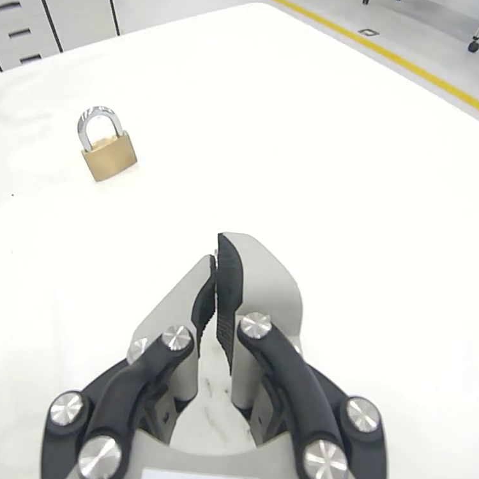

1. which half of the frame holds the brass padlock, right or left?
left
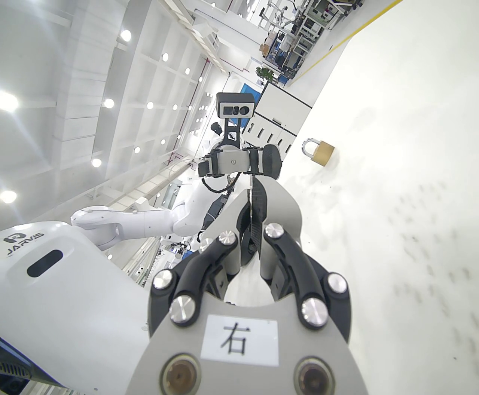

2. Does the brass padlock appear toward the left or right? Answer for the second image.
right
